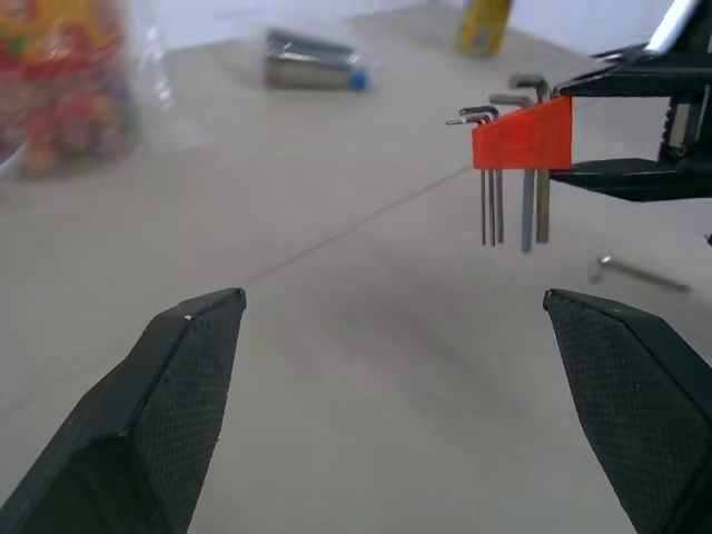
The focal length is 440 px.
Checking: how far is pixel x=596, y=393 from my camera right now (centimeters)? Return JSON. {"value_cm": 8.2}
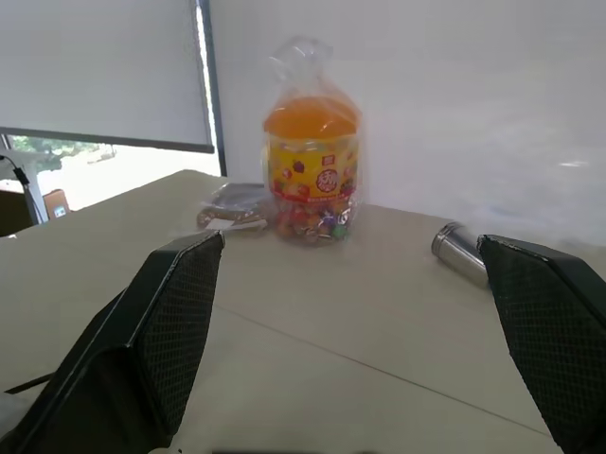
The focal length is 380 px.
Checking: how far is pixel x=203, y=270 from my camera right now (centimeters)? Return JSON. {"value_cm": 8.6}
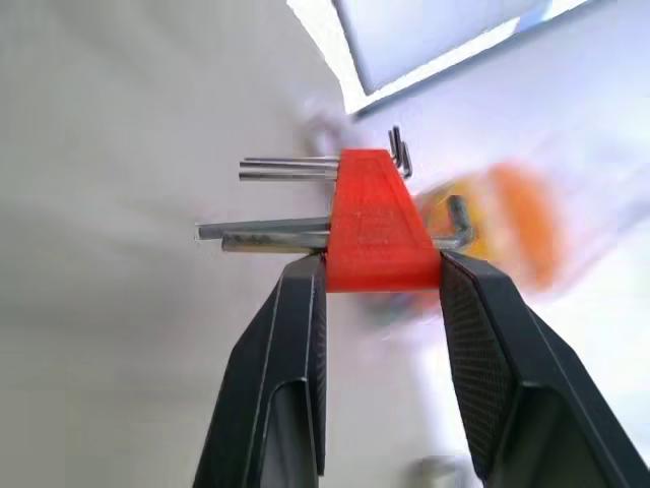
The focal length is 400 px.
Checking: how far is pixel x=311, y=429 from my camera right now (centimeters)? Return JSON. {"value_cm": 6.5}
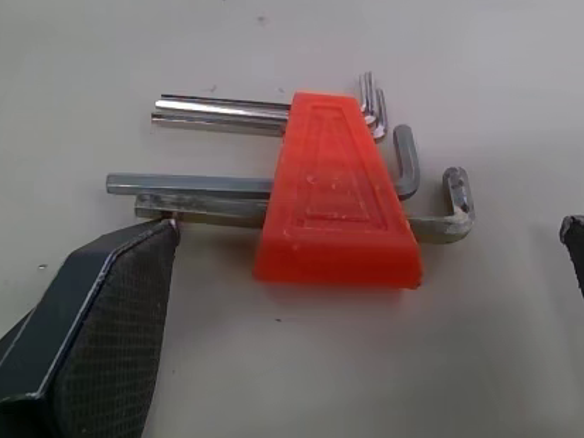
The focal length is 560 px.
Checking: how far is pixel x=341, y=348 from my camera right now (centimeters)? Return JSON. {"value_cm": 9.7}
